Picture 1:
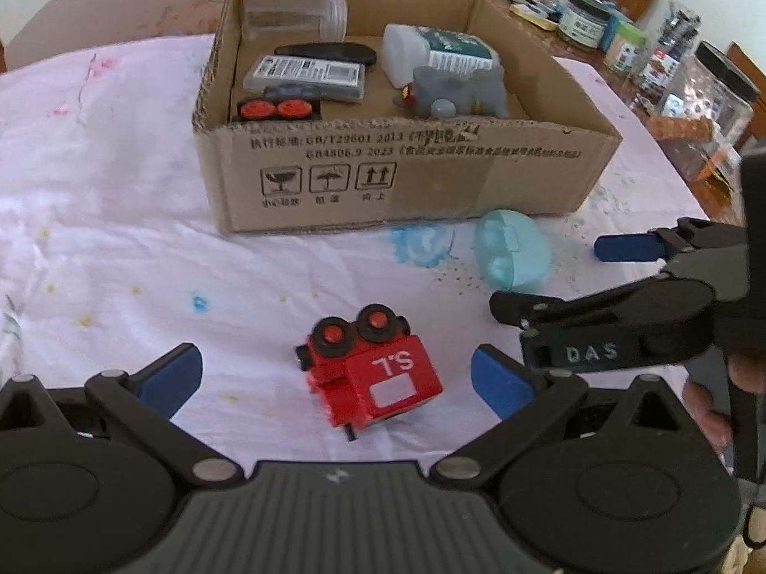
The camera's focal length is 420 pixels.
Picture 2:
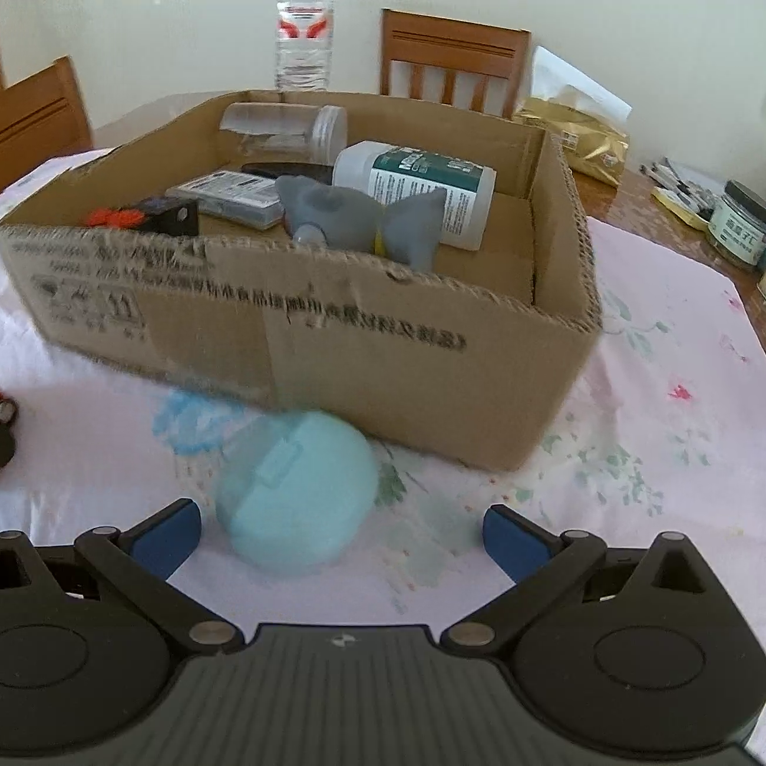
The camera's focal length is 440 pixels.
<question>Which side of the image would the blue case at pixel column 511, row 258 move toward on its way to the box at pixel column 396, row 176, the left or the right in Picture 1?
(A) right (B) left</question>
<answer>B</answer>
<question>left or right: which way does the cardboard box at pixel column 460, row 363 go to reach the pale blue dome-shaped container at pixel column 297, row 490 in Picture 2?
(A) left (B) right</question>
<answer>A</answer>
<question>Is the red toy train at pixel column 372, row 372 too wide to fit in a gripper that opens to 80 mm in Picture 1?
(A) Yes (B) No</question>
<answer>B</answer>
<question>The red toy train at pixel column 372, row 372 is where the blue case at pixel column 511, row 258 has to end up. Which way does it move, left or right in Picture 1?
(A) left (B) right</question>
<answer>A</answer>
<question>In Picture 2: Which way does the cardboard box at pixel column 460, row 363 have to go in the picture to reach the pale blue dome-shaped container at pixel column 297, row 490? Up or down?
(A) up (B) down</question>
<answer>B</answer>
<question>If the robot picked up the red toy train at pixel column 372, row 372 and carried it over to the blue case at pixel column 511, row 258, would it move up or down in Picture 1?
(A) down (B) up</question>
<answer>B</answer>
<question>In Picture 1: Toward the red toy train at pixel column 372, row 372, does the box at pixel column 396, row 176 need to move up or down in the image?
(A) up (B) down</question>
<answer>B</answer>
